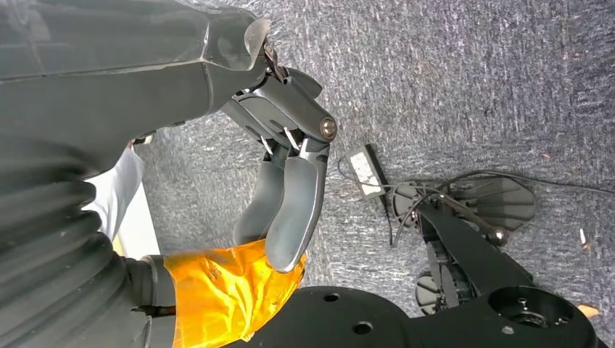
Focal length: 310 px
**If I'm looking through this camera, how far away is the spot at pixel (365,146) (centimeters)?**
Approx. 69.5 cm

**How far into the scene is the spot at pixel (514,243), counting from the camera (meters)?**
Approx. 0.581 m

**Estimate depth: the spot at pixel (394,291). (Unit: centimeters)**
Approx. 76.6 cm

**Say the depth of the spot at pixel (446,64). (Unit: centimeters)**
Approx. 58.4 cm

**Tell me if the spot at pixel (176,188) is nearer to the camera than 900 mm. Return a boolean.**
False

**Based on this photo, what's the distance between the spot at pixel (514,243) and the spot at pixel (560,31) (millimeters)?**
Approx. 365 mm

